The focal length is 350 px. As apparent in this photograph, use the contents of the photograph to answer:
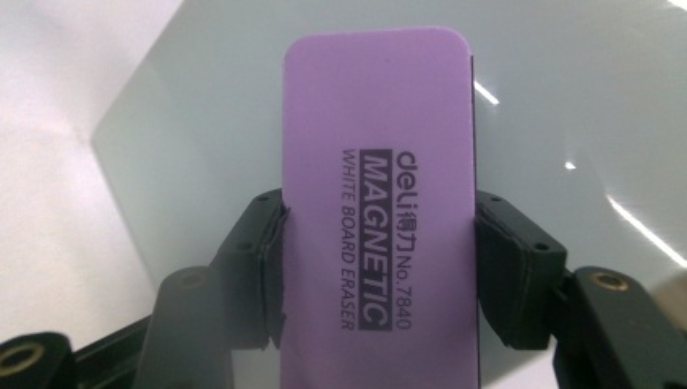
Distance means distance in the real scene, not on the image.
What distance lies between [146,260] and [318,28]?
142mm

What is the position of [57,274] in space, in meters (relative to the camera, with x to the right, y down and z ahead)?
(-0.130, 0.037, 0.159)

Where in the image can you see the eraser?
(376, 162)

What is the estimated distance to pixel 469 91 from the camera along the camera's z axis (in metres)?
0.086

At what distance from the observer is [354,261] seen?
0.287 feet

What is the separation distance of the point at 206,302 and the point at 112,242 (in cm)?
15.3

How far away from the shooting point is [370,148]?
0.088 meters

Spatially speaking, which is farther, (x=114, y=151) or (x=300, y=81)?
(x=114, y=151)

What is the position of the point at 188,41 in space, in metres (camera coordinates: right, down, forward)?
(-0.077, -0.076, 0.175)

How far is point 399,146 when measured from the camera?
87 millimetres

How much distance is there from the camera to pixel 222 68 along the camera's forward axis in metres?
0.163

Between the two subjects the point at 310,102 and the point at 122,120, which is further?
the point at 122,120

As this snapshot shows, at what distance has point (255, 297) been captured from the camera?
7.2cm

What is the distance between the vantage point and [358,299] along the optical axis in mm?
87

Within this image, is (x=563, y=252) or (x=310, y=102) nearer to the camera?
(x=563, y=252)

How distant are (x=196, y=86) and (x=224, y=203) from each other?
0.197ft

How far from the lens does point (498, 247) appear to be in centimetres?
7.7

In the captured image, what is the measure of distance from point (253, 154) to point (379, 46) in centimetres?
8.1

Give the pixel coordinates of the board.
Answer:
(567,98)
